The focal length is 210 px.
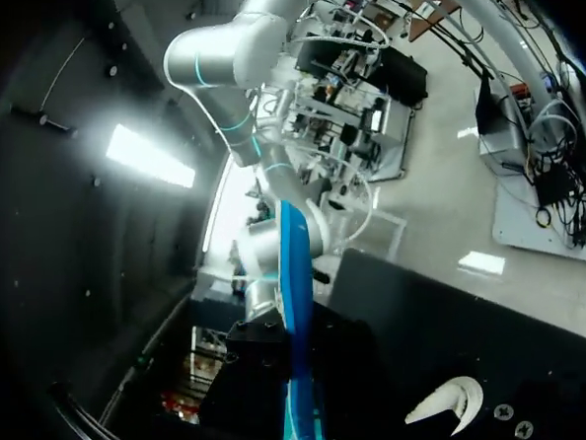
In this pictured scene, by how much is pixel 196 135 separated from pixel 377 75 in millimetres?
3405

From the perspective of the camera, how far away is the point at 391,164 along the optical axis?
1701 mm

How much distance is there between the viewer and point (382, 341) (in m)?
0.359

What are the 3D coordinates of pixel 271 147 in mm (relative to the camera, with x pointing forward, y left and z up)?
(461, 49, 168)

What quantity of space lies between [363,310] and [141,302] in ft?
13.731

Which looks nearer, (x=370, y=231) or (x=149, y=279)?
(x=370, y=231)

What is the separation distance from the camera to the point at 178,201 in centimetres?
394.0

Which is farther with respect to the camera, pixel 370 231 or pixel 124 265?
pixel 124 265

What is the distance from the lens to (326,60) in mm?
1526

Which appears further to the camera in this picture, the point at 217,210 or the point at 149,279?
the point at 217,210

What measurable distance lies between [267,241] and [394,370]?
350 millimetres

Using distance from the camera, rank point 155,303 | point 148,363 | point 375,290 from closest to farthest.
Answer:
point 375,290
point 148,363
point 155,303

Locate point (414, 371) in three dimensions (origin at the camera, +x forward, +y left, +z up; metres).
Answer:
(0.240, -0.207, -0.258)

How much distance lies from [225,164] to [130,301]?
389.9 cm

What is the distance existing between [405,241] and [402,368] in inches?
49.78

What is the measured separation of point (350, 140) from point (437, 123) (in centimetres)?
104.0

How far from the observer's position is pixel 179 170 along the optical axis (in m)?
2.731

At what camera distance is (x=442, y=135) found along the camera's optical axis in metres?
1.159

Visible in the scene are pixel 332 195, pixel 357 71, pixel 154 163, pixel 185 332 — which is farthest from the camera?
pixel 185 332

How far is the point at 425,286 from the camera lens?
30.7 cm

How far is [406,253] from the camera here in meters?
1.313

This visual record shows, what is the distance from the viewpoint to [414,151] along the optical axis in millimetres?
1477

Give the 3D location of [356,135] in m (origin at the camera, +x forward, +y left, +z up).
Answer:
(2.093, -0.691, 0.936)
